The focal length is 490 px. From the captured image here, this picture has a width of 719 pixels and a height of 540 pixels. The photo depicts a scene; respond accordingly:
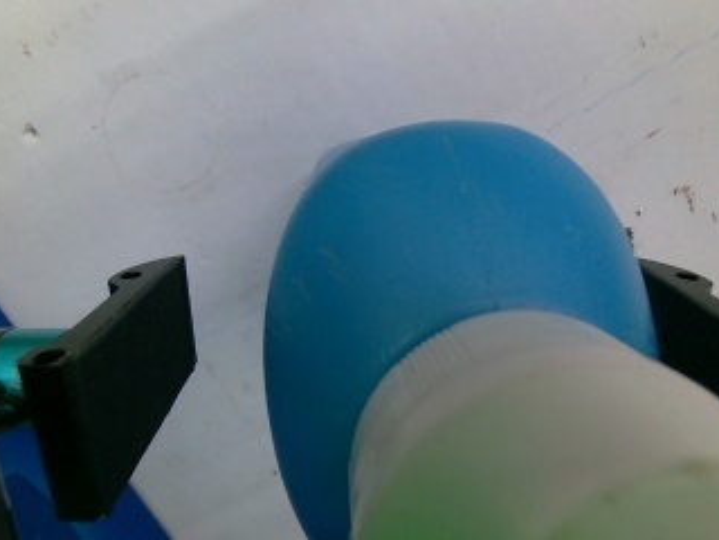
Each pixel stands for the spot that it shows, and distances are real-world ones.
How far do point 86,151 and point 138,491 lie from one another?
0.536ft

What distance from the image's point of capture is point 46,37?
19.6 centimetres

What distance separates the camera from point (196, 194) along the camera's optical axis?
21.3 centimetres

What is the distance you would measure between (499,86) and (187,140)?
13.6cm

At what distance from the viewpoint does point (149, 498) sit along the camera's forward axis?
24.0 cm

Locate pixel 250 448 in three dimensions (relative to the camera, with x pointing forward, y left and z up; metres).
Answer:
(0.238, 0.054, -0.088)

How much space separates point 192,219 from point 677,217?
221 mm

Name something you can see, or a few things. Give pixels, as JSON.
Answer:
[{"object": "bottle", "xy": [441, 259]}]

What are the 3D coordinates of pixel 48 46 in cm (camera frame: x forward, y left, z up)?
(19.7, 12.7, 9.2)

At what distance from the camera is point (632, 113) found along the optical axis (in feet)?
0.703

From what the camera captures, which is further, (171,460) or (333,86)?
(171,460)

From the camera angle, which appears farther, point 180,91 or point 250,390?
point 250,390

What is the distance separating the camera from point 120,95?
202 millimetres

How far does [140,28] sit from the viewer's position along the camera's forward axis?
0.198m

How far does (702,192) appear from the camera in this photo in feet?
0.734

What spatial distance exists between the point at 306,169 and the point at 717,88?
0.185 m

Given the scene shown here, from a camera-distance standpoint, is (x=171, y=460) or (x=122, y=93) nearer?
(x=122, y=93)

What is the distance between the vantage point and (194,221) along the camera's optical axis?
0.215m
